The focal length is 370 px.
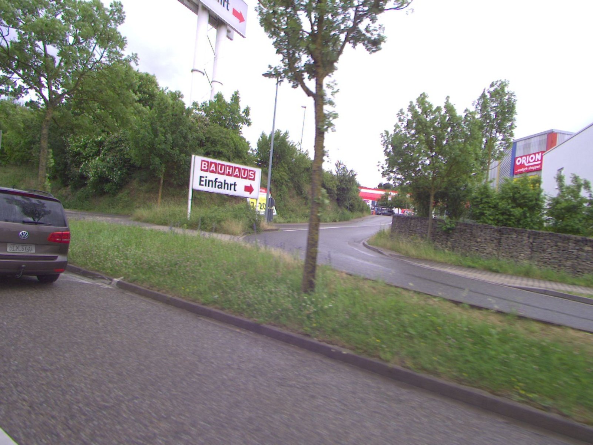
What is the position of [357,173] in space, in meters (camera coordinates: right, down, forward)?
(7.86, -6.09, 47.27)

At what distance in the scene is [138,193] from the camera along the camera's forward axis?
87.5 ft

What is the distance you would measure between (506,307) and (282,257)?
4.27m

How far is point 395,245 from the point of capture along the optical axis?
15.4 m

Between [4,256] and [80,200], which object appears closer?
[4,256]

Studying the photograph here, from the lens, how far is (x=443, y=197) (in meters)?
16.3

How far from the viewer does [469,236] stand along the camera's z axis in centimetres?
1345

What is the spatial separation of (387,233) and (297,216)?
1440 cm

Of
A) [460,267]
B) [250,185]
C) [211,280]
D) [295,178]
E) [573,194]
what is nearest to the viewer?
[211,280]

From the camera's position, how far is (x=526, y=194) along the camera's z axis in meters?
13.0

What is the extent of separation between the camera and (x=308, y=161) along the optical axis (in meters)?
37.5

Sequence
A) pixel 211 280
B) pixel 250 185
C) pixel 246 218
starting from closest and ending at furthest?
pixel 211 280
pixel 246 218
pixel 250 185

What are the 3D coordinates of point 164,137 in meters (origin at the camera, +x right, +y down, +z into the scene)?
(-8.71, -5.38, 24.60)

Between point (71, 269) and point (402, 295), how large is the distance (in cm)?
532

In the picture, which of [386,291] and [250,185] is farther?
[250,185]

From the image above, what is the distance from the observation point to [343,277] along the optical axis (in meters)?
6.84

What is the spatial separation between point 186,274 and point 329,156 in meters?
3.45

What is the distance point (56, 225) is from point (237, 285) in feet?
10.9

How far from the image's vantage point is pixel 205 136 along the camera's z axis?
28736 millimetres

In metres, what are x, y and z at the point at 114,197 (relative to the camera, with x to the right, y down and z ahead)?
(-13.26, -1.71, 27.28)

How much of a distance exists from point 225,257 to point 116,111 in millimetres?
7686

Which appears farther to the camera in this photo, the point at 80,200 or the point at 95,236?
the point at 80,200

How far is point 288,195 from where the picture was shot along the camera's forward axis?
1393 inches
